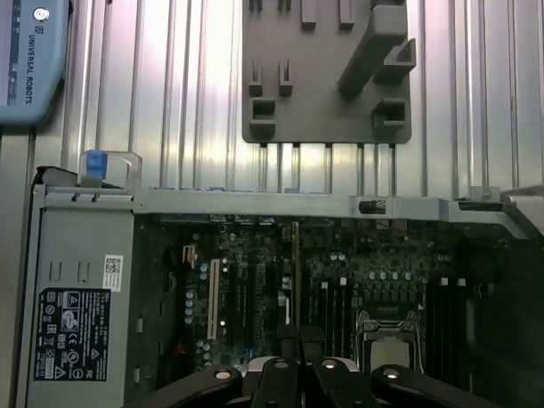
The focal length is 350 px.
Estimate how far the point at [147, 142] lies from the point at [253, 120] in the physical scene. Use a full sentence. The Euclidean distance from the point at [253, 120] to the point at [147, 142] measures 137 millimetres.
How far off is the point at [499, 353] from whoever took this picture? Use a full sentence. The estimated depth of the point at [499, 353] from the camera is 343 millimetres.
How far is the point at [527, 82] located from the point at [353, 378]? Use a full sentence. The distance from the point at [527, 82] to the point at [353, 378] is 504 millimetres.
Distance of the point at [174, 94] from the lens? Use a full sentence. Seen from the camera, the point at [174, 94] lies at a depth of 432 millimetres.
